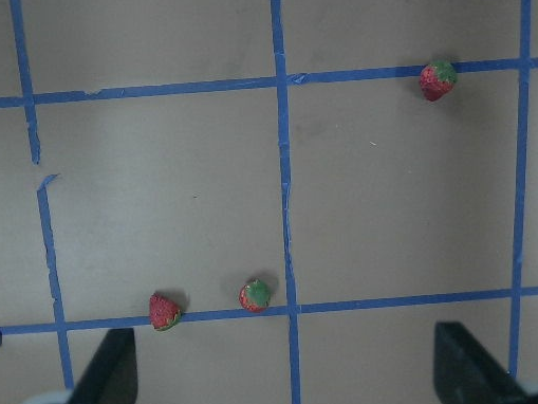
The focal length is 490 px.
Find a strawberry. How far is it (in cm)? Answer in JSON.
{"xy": [439, 75], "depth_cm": 44.5}
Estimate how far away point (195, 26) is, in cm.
46.2
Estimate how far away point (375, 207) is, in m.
0.501
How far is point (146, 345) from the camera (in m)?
0.527
